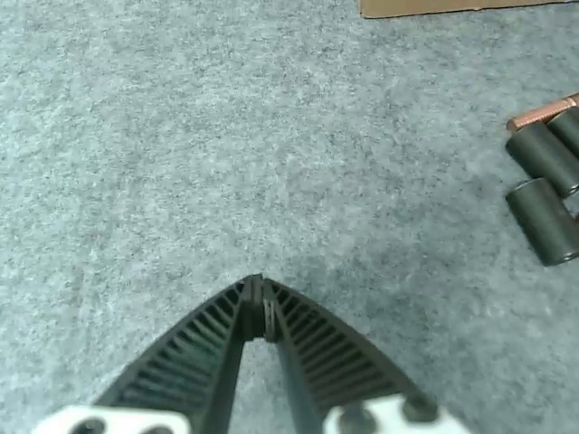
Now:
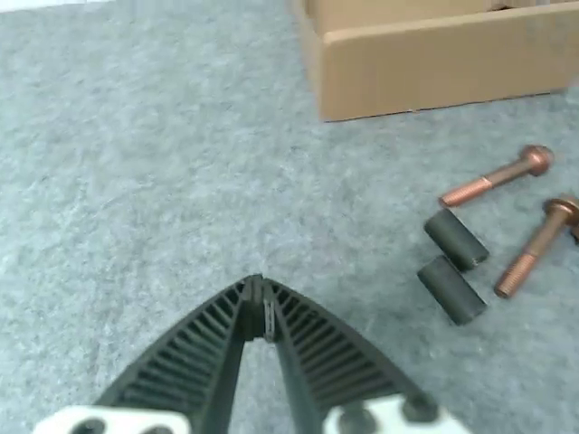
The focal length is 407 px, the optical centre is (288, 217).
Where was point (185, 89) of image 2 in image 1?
out of view
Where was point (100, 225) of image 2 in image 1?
[86, 131]
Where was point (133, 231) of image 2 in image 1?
[125, 140]
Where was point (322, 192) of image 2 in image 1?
[359, 105]
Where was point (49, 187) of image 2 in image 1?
[26, 83]
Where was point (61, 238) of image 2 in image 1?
[40, 144]
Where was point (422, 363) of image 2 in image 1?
[474, 322]
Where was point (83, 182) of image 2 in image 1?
[67, 78]
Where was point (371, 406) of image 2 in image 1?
on the gripper
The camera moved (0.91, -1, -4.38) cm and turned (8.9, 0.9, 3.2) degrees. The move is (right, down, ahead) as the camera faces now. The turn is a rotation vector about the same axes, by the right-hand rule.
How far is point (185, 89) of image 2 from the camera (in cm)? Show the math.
Match in image 1: out of view, so can't triangulate
Estimated depth ≈ 32.7 cm
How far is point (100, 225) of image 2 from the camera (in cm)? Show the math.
Match in image 1: (86, 131)
Lens distortion: small
With the camera's turn undone = (86, 131) rotated by (-8.9, -0.9, -3.2) degrees = (79, 206)
Parallax in x = 79 - 100 = -21 px
Pixels from centre = 79 - 288 = -209 px
Depth = (focal length × move right - pixels from centre × move ahead) / parallax = (407 × 0.91 - (-209) × (-4.38)) / (-21) = (370.37 - 915.42) / (-21) = -545.05 / (-21) = 26.0 cm
